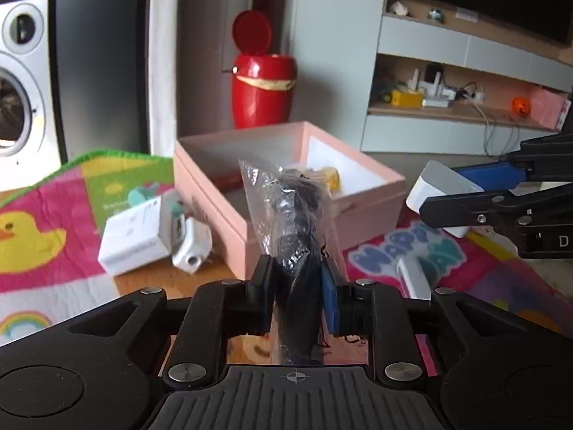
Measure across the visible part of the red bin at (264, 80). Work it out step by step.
Physical span ≈ 23.3 cm
Edge pixels: (232, 69), (296, 70)
Span in pixels = √((296 − 232)² + (70 − 69)²) = 64 px
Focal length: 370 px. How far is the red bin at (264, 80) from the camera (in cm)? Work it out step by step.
Distance = focal length × physical span ÷ span in pixels = 370 × 23.3 ÷ 64 = 134.7 cm
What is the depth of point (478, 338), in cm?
6.8
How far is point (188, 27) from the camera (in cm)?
134.1
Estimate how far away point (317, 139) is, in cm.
51.3
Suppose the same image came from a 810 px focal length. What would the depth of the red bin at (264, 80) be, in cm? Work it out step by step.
Distance = focal length × physical span ÷ span in pixels = 810 × 23.3 ÷ 64 = 294.9 cm
